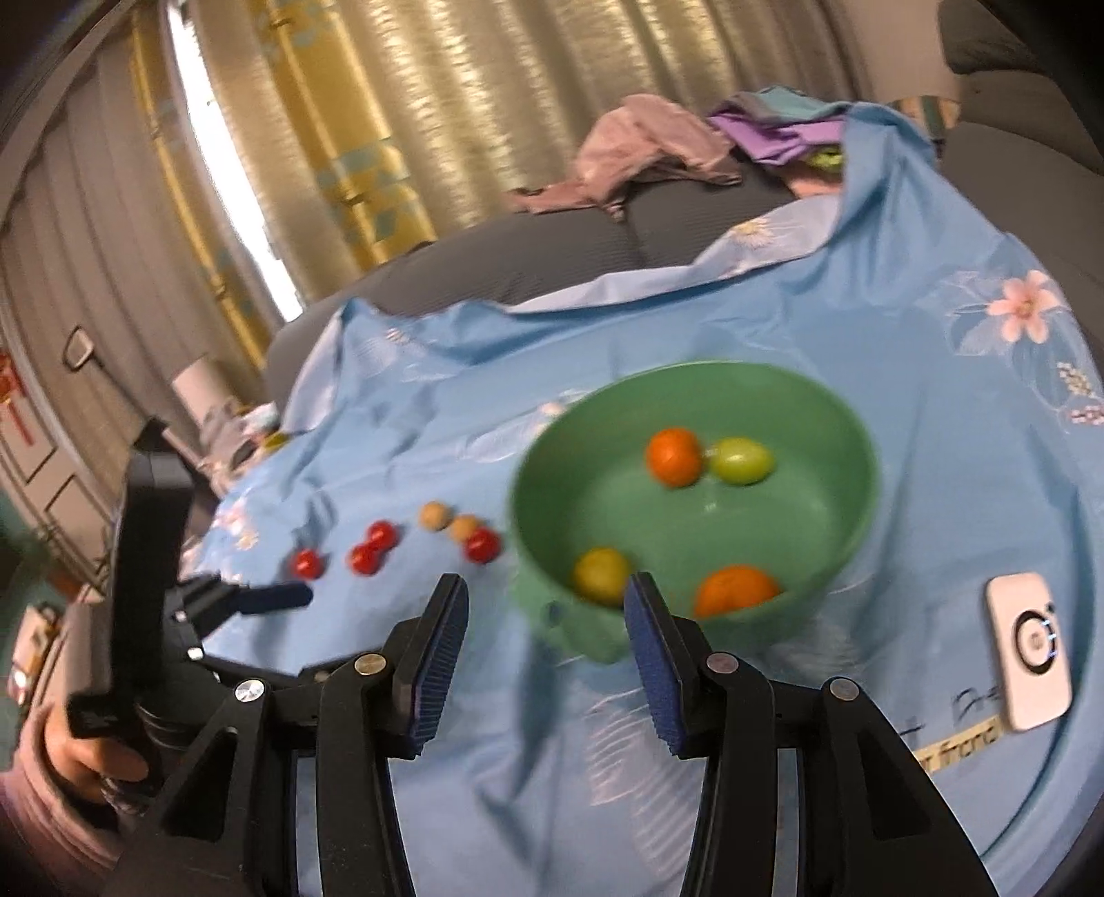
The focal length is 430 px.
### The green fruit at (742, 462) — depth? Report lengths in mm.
Looks like 267 millimeters.

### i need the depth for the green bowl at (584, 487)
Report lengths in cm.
About 30.2 centimeters.

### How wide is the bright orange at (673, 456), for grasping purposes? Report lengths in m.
The bright orange at (673, 456): about 0.041 meters.

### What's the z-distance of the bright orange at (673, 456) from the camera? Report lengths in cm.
Maybe 28.3 centimeters.

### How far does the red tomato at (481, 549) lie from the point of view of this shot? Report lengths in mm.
The red tomato at (481, 549) sits about 308 millimeters away.

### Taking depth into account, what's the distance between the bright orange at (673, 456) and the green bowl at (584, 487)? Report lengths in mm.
I get 66 millimeters.

